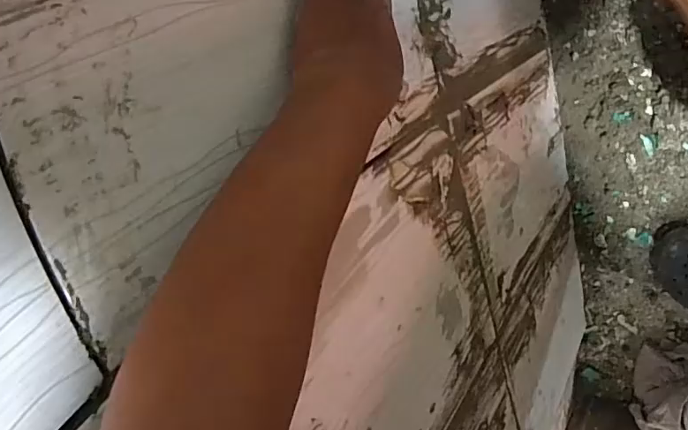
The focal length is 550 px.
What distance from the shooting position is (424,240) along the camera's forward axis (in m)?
0.442

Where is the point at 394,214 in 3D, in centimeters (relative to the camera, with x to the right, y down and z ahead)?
(3.8, 0.0, 40.7)

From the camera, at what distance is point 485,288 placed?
53.8cm

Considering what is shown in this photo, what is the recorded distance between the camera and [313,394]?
33.0 centimetres

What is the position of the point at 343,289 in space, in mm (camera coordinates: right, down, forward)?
(-1, 49, 359)

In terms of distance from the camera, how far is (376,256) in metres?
0.389

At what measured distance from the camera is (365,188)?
382 mm

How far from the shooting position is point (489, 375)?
1.775 ft

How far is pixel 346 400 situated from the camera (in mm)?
353

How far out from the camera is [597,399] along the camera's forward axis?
3.055 ft

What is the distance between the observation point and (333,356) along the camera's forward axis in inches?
13.66

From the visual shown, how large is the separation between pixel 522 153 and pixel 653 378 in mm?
500

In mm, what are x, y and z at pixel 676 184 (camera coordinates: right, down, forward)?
(480, -55, 691)

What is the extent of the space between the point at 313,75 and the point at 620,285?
74.8 centimetres
